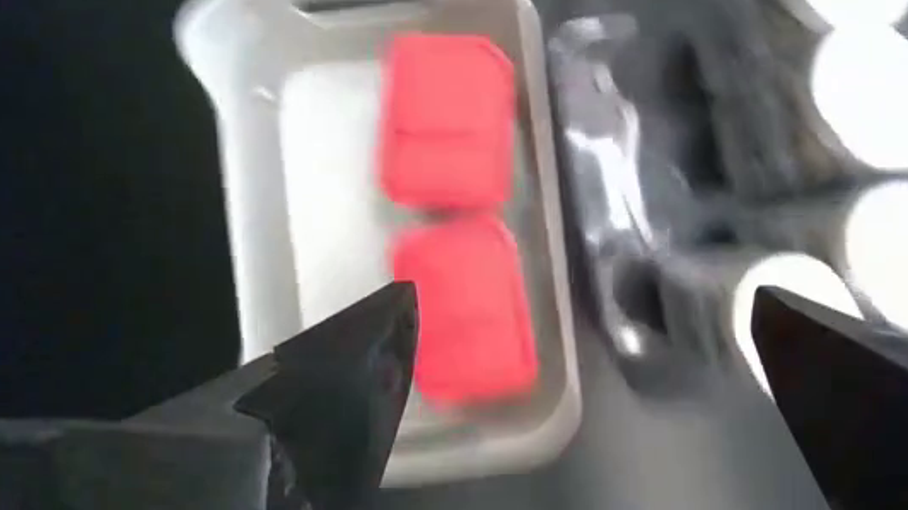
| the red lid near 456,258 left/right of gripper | left |
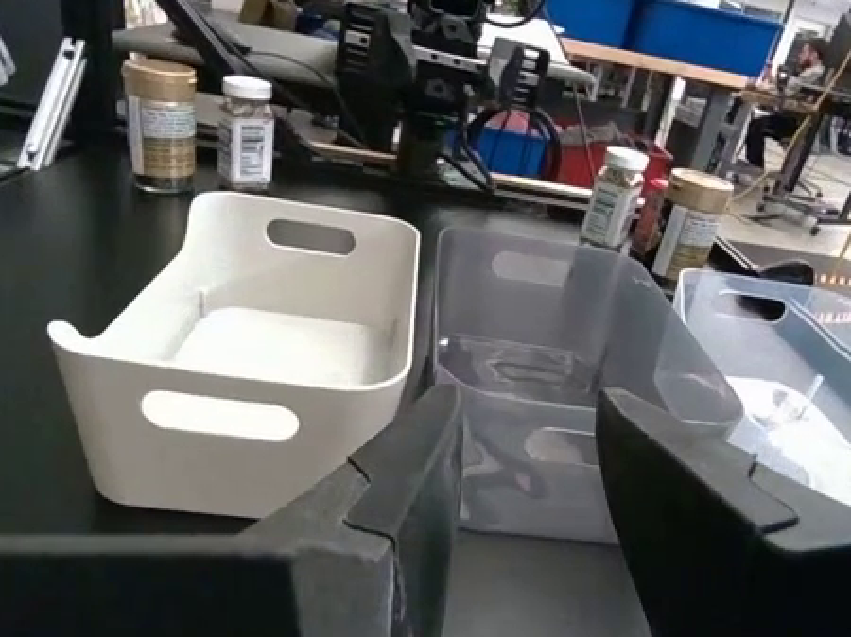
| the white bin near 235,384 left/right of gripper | left |
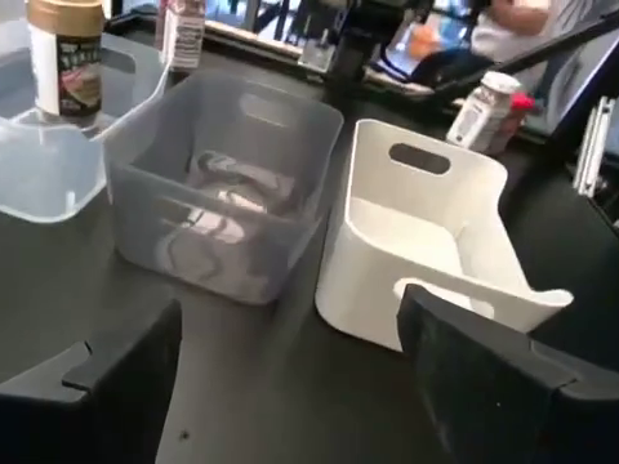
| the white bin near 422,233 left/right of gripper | right |
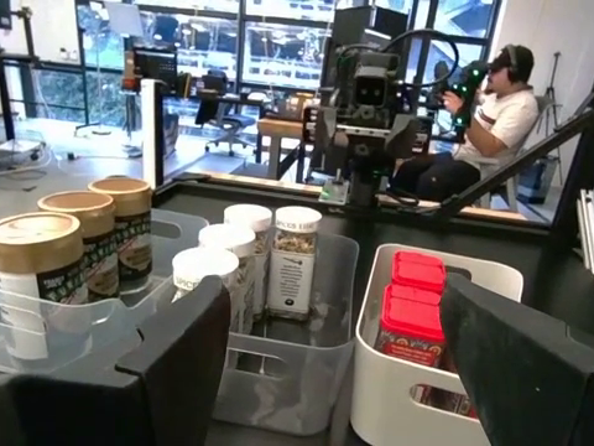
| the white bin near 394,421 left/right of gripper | right |
